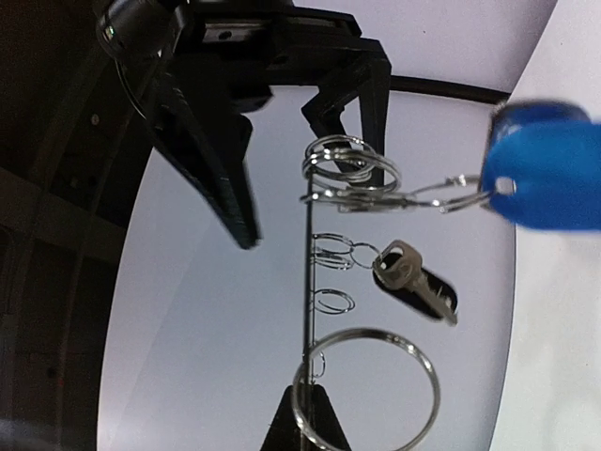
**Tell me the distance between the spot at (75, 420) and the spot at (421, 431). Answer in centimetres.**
262.5

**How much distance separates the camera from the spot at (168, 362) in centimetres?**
66.6

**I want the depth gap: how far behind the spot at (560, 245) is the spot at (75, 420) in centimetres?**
145.1

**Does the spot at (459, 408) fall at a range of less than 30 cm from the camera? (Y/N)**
N

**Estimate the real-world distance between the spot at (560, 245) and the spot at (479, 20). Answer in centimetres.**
46.6

